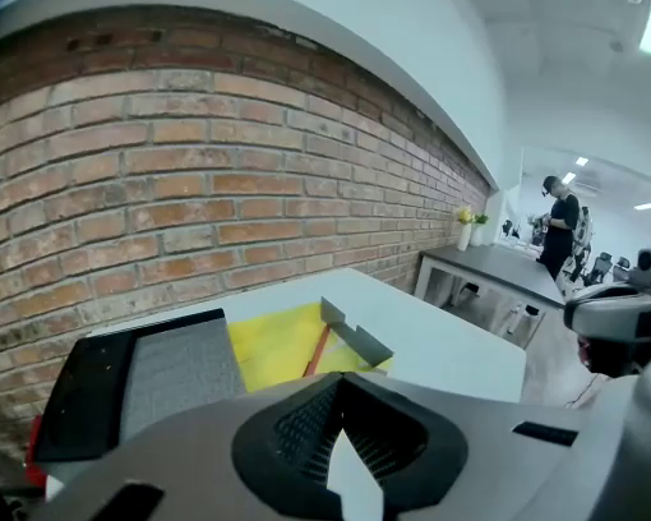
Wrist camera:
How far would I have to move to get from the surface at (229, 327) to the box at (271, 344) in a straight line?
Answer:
7.6 cm
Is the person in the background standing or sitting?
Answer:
Standing
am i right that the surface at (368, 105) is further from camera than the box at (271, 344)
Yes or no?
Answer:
yes
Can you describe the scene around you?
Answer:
I'm looking over a white table beside a curved-looking wall, with a yellow item and some dark and grey things on it. Further back there is a grey-topped table with flowers at its end. A person in dark clothes stands beyond it in a bright white room.
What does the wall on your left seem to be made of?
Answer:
Brick
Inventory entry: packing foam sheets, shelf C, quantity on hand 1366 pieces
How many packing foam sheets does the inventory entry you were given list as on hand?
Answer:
The entry lists 1366 pieces on hand.
